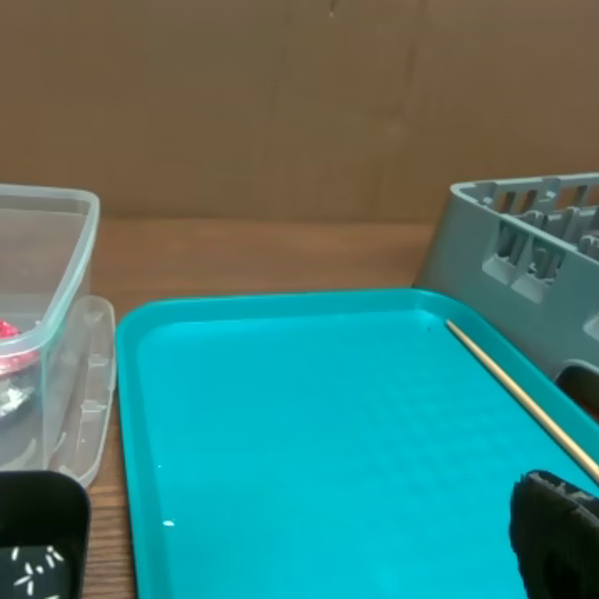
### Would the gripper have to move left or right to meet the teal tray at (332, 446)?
From what I can see, right.

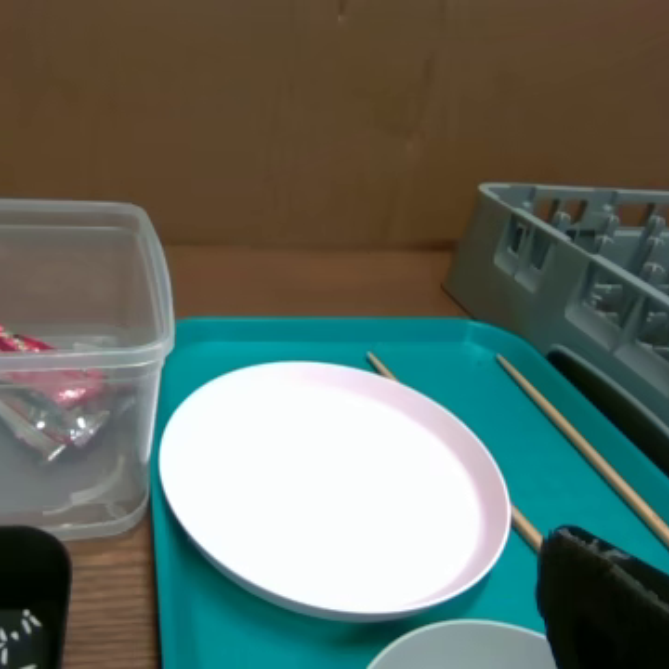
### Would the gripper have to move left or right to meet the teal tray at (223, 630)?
From what I can see, left.

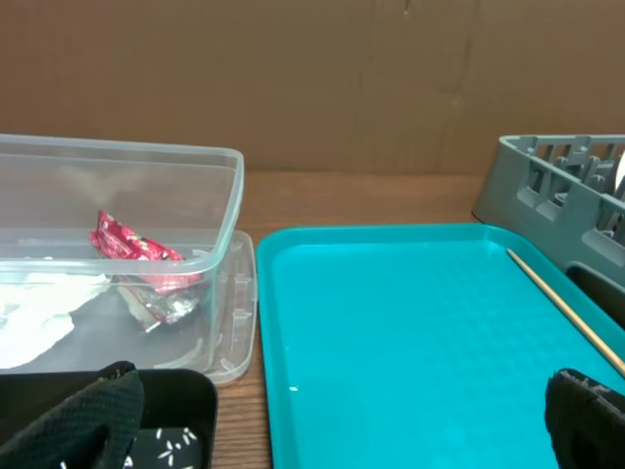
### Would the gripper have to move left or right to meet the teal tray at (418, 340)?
From what I can see, right.

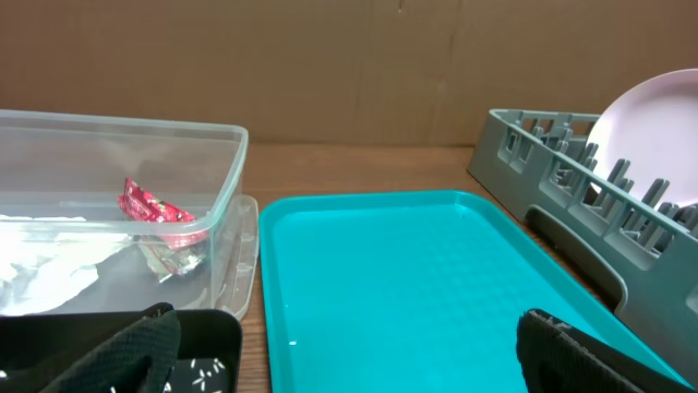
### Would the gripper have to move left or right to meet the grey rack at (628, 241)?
From what I can see, right.

